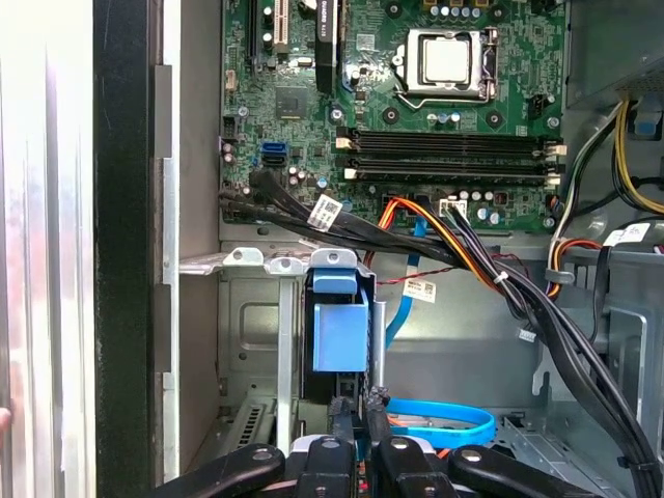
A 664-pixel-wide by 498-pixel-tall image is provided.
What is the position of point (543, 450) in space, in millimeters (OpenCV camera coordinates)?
(146, 135, 280)

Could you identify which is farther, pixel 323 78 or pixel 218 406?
pixel 218 406

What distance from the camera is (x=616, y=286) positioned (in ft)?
0.781

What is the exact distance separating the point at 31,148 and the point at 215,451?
0.257 meters

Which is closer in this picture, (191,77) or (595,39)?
(191,77)

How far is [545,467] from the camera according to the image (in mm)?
247

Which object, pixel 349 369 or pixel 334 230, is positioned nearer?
pixel 349 369

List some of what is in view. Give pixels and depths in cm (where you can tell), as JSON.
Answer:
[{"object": "blue cable", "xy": [447, 415]}, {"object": "disk", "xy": [341, 332], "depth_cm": 15.8}]

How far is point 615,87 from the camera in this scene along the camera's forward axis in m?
0.262

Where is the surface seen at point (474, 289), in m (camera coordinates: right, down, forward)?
(0.112, 0.027, 0.320)

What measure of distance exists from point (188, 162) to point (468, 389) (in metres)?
0.264

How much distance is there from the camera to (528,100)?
294mm

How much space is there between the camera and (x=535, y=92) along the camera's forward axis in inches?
11.60

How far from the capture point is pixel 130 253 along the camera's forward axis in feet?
0.452

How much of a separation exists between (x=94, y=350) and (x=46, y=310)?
0.218 metres

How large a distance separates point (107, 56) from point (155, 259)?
0.226 feet

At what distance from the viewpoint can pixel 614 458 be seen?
0.241m

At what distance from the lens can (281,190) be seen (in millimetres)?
235
